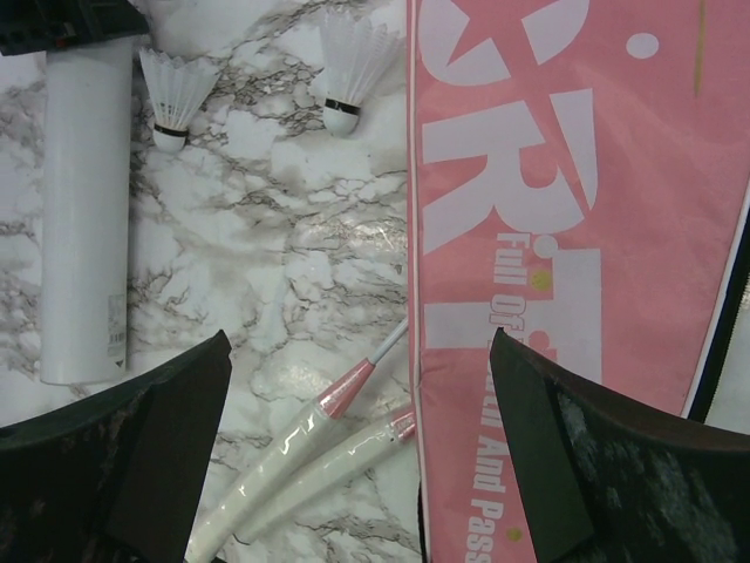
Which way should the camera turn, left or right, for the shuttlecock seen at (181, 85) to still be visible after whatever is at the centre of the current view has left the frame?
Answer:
Left
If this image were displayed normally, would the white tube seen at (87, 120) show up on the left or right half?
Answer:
Left
